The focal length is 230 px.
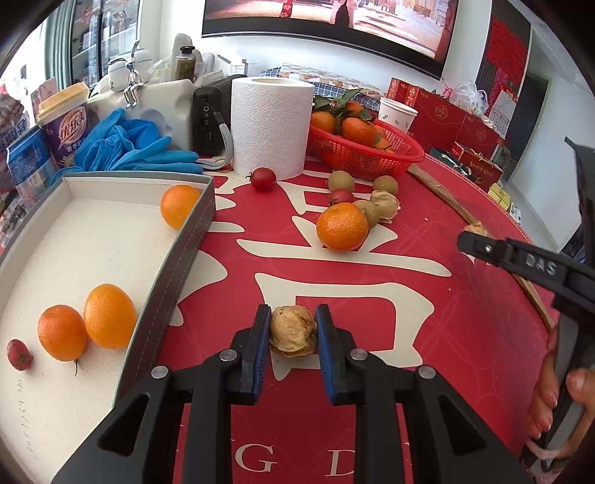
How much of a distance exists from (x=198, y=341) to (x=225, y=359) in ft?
0.167

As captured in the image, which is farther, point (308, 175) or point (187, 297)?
point (308, 175)

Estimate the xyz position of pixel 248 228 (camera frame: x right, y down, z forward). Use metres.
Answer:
(-0.034, -0.020, 0.175)

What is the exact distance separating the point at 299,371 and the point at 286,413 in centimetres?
2.5

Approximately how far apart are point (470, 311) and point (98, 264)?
304 millimetres

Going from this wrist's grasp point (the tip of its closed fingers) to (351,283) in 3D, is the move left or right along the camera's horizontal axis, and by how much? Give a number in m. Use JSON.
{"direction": "right", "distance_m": 0.041}

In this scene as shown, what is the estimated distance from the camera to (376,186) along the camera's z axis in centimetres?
22.2

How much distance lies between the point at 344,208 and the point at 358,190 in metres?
0.093

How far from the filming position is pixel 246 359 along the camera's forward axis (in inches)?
2.92

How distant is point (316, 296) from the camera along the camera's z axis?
0.143 metres

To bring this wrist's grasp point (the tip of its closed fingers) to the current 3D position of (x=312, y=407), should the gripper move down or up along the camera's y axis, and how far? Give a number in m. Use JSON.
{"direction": "down", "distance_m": 0.044}

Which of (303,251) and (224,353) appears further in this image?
(303,251)

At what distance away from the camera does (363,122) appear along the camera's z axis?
0.207 metres

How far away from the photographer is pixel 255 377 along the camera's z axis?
0.223ft

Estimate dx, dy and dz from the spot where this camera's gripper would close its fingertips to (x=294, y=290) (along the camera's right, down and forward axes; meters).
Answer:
(0.002, -0.012, 0.014)

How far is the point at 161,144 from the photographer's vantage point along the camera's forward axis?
17.6 centimetres

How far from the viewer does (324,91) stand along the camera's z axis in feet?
3.862

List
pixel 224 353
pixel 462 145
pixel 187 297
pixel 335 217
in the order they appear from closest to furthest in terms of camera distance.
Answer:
1. pixel 224 353
2. pixel 187 297
3. pixel 335 217
4. pixel 462 145

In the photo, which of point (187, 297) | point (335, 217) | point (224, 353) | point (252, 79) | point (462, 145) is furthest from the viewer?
point (462, 145)

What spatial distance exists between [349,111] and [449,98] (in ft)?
5.276

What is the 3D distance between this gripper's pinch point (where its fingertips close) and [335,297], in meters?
0.032

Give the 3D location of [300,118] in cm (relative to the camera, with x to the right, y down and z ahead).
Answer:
(0.8, -12.3, 18.2)

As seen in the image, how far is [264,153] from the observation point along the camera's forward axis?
0.196 metres

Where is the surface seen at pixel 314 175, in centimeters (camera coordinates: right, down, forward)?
(2.4, -8.6, 23.9)

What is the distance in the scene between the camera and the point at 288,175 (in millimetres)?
223

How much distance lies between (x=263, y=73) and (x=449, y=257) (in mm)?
1631

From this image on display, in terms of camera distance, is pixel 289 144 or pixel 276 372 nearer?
pixel 276 372
